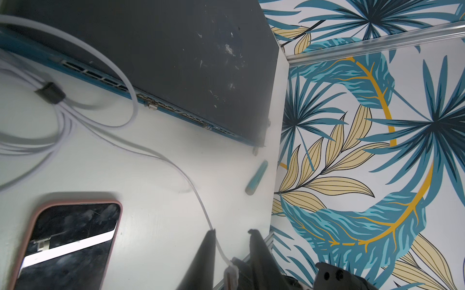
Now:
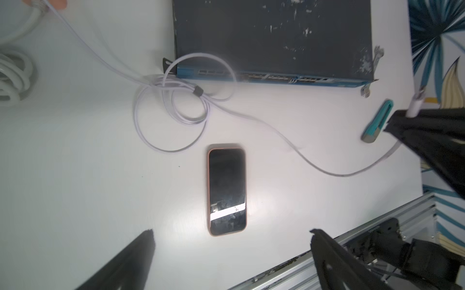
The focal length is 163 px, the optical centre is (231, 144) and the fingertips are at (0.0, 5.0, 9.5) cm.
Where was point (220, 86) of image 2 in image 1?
[108, 99]
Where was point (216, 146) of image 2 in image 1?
[61, 199]
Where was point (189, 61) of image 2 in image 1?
[43, 38]
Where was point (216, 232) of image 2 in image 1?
out of view
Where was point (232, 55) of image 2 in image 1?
[135, 68]
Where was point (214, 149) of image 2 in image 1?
[54, 205]
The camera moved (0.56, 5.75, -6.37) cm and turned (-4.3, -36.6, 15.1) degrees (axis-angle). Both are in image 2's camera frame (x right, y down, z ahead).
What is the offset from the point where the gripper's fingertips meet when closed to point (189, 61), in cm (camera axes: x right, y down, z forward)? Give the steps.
Same point in image 1: (43, 38)
Lens distortion: small, but non-square pixels can throw off triangulation
Estimated depth ≈ 24.5 cm
Right of the camera ≈ -6.4 cm
Down from the camera ≈ -11.6 cm
From the fingertips = (right, down, depth) - fingertips = (-6.4, -11.6, 24.5) - (0.0, 5.0, 9.5) = (-6.4, -16.6, 15.0) cm
Would closing now pinch that exact spot? no
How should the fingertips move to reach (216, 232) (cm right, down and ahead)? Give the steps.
Same point in image 1: out of view, so can't triangulate
Estimated depth ≈ 29.3 cm
Right of the camera ≈ -2.9 cm
Down from the camera ≈ 14.9 cm
From the fingertips = (right, down, depth) - fingertips = (-2.9, 14.9, 29.3) - (0.0, 5.0, 9.5) = (-2.9, 9.9, 19.8) cm
Would closing now pinch that exact spot? no
